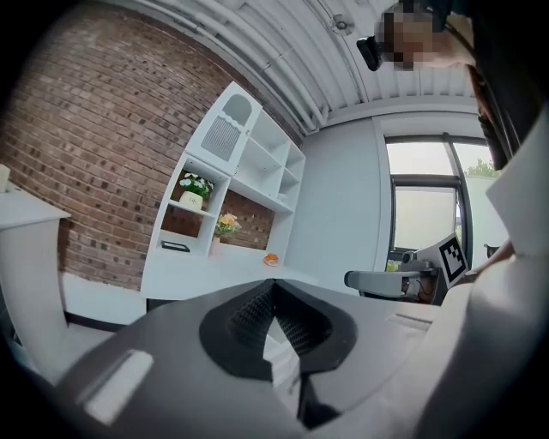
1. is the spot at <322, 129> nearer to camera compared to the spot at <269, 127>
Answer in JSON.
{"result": false}
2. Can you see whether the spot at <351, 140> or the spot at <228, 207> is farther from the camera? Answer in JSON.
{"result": "spot at <351, 140>"}
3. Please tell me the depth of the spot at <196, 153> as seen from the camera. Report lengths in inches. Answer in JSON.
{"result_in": 22.2}
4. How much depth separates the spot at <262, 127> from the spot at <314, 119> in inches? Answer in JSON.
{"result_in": 22.7}
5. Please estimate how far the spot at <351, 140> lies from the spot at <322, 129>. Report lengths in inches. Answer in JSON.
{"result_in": 23.0}
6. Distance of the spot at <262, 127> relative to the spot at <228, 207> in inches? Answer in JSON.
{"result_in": 30.5}
